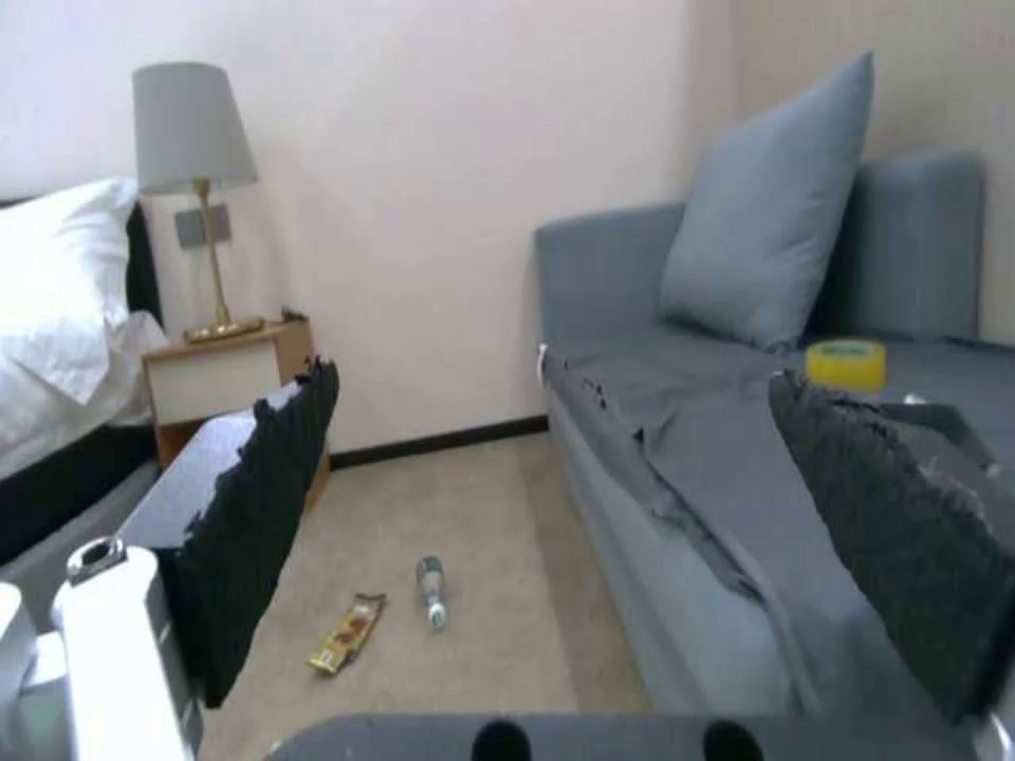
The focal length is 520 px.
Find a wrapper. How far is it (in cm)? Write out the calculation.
Location: (348, 632)
Edges: (321, 673), (379, 594)
Apparent span = sqrt((379 - 321)^2 + (673 - 594)^2) = 98 px
Physical span: about 20.1 cm
Distance from the camera = focal length * physical span / apparent span = 520 * 20.1 / 98 = 106.7 cm
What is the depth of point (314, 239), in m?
1.815
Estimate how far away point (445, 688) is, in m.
0.904
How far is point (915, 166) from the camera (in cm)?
101.4
